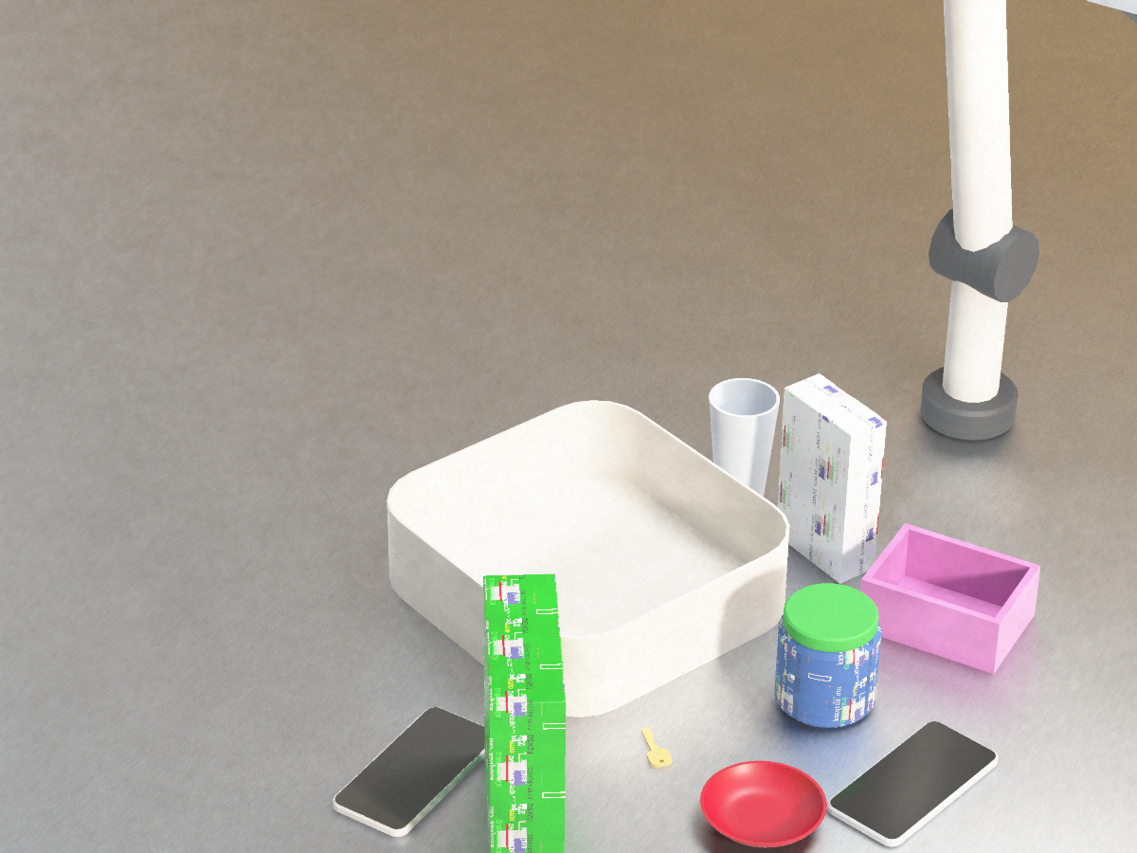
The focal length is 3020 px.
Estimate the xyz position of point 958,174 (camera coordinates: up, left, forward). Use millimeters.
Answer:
(238, -370, 2866)

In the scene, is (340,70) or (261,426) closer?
(261,426)

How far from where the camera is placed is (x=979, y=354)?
2984 mm

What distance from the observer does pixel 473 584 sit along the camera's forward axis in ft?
8.80

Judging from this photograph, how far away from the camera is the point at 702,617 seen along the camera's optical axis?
2691 millimetres

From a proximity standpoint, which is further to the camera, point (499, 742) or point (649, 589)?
point (649, 589)

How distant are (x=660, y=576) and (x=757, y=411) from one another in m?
0.20

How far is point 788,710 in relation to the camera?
2.65 metres

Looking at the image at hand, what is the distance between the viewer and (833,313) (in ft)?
10.56

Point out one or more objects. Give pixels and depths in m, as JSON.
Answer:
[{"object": "box", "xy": [524, 715], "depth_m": 2.370}, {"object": "jar", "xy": [827, 655], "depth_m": 2.603}]

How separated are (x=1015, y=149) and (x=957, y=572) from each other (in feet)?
2.85

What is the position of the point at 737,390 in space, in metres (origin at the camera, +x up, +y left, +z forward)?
(0.034, -0.163, 2.913)

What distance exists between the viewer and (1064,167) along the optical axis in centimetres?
348.5

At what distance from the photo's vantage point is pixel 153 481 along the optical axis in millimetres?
2950

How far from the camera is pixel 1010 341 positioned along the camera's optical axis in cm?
317.5

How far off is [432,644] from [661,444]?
12.30 inches

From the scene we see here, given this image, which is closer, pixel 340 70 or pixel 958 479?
pixel 958 479

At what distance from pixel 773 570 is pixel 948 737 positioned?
0.741ft
